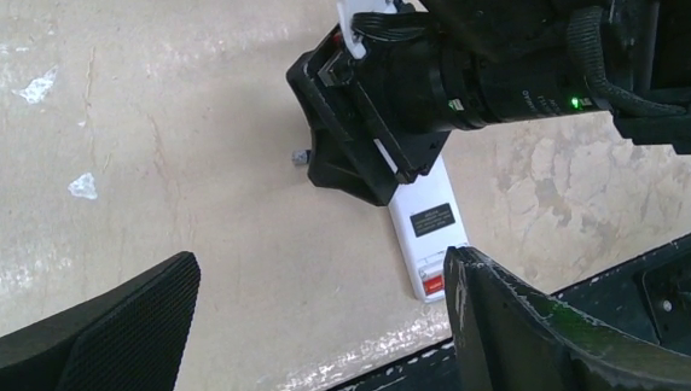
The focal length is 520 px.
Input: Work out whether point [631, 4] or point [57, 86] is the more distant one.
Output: point [57, 86]
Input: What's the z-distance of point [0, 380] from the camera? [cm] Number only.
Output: 6.6
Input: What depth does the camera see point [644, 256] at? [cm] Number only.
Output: 49.7
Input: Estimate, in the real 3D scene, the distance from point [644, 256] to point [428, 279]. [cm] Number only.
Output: 24.8
